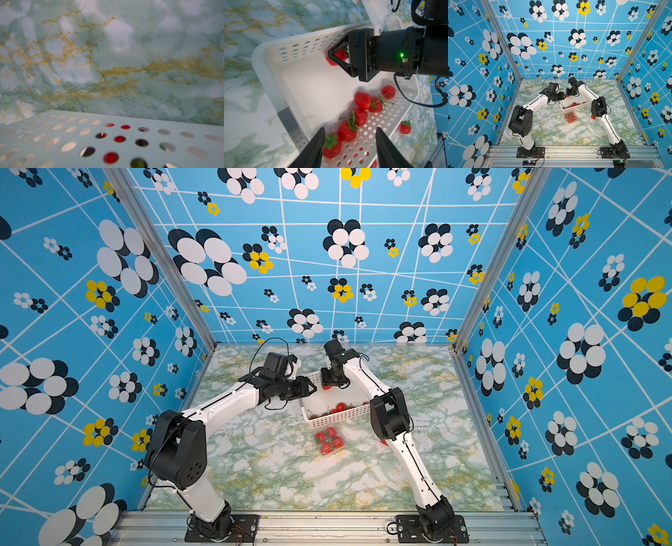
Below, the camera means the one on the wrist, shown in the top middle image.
Prompt: What's the range from the camera to the white basket at (268, 75)?
(A) 9 centimetres
(B) 5 centimetres
Response: (A) 9 centimetres

Prompt: Gripper needs to go left or right to reach the white basket at (268, 75)?
(A) right
(B) left
Response: (B) left

Prompt: For pointing straight at the white basket at (268, 75), is the needed shift up or down in the camera frame?
(A) down
(B) up
Response: (B) up

